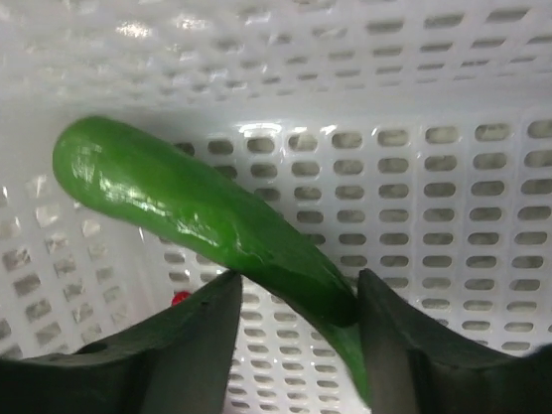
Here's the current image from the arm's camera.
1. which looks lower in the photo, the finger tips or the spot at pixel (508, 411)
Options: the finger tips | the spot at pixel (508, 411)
the spot at pixel (508, 411)
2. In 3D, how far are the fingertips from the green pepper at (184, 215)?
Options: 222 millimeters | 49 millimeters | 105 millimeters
49 millimeters
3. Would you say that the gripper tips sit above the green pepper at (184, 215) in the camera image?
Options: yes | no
no
